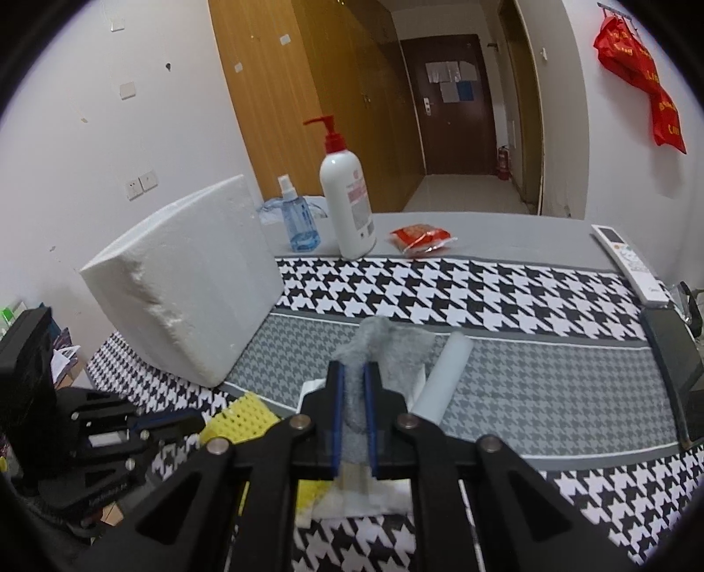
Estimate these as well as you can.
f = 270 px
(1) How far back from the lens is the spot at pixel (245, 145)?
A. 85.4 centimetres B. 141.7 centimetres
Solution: B
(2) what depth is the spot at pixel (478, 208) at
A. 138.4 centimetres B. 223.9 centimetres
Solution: B
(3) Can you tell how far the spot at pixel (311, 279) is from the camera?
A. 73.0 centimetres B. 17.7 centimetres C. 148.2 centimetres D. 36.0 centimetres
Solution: D
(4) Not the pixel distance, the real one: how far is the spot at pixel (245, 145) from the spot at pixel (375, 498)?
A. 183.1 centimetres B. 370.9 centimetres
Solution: A
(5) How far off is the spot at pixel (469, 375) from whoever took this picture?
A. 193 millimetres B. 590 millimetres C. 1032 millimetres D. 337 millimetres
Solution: A
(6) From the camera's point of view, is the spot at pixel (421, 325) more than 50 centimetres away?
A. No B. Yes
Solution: A
